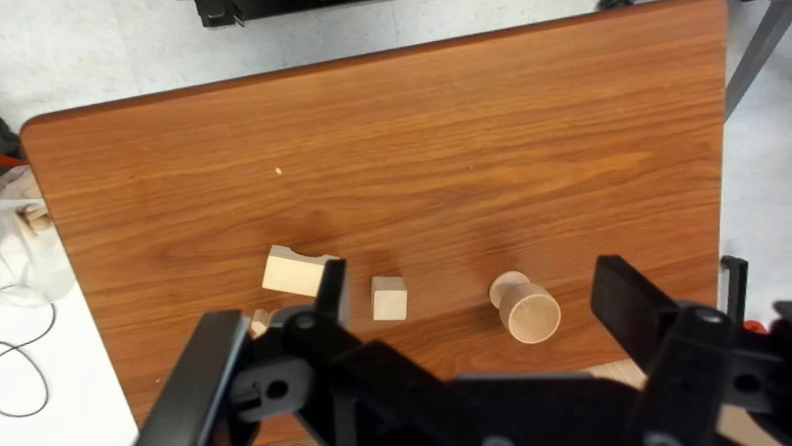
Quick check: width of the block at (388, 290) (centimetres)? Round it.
3 centimetres
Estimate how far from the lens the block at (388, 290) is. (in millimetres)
390 millimetres
